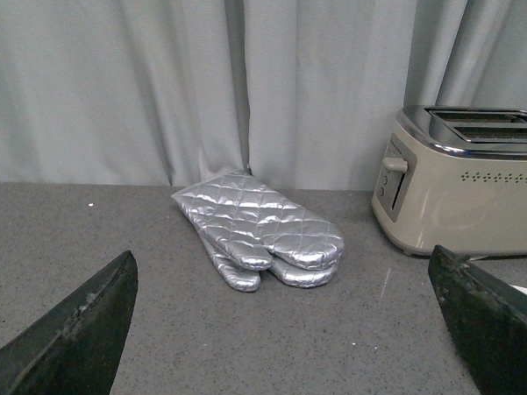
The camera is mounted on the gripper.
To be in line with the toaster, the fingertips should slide 9.9 inches to the right.
